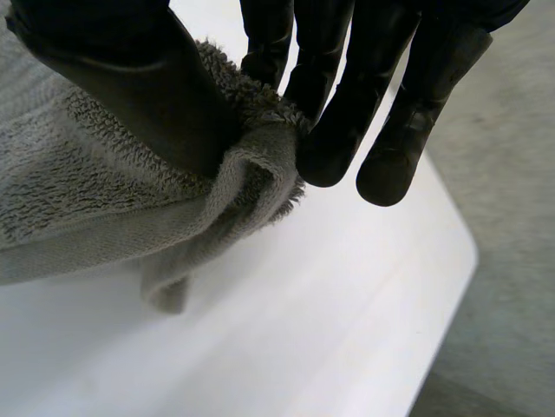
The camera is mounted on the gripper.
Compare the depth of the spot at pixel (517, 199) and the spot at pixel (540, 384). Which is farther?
spot at pixel (540, 384)
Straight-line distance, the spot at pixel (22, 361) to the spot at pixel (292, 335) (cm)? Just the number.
21.1
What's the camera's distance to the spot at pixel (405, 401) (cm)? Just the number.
39.5
